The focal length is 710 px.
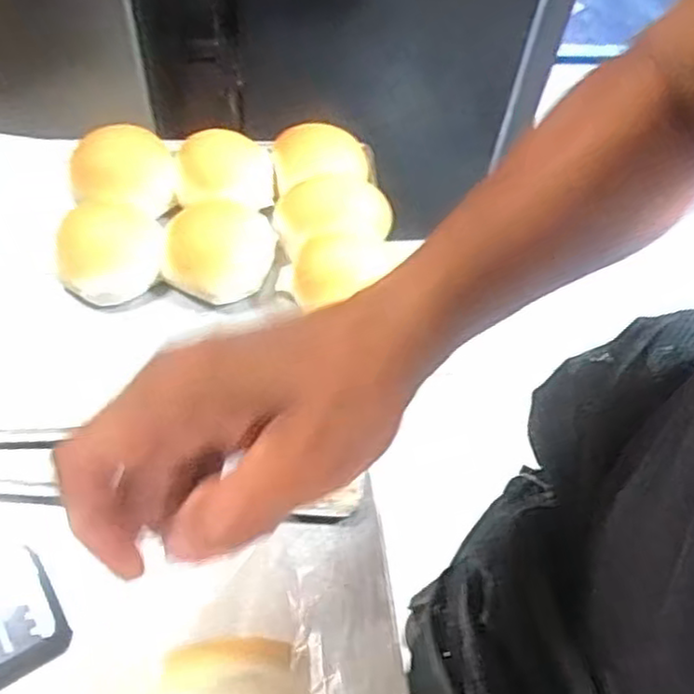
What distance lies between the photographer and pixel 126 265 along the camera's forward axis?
0.617 m

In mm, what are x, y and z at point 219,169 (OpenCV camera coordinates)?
(-128, -179, 718)

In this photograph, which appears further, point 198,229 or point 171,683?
point 198,229

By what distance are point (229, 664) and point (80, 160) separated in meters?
0.505

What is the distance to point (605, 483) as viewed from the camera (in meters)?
0.339

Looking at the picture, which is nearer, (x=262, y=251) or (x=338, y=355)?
(x=338, y=355)

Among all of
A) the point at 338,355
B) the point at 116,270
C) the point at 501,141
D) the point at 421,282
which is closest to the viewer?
the point at 338,355

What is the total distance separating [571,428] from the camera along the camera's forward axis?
406 millimetres

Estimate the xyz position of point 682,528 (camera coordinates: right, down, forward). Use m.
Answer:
(0.125, 0.068, 0.259)

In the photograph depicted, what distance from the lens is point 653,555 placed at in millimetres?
271

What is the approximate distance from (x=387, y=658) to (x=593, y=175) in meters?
0.336

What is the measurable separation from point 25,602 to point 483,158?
158.1cm

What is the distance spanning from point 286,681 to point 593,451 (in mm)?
198

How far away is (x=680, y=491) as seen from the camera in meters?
0.273

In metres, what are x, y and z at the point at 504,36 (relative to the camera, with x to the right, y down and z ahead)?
(0.348, -0.686, 1.578)

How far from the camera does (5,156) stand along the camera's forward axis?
0.721 meters

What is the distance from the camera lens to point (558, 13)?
53.52 inches

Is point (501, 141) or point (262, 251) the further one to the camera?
point (501, 141)

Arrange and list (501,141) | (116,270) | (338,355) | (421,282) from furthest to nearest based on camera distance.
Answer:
(501,141) → (116,270) → (421,282) → (338,355)

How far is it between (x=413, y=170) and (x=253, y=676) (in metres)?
1.572

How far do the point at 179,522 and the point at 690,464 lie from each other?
0.195 meters

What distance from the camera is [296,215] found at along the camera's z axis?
625 mm

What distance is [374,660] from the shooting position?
46.6cm
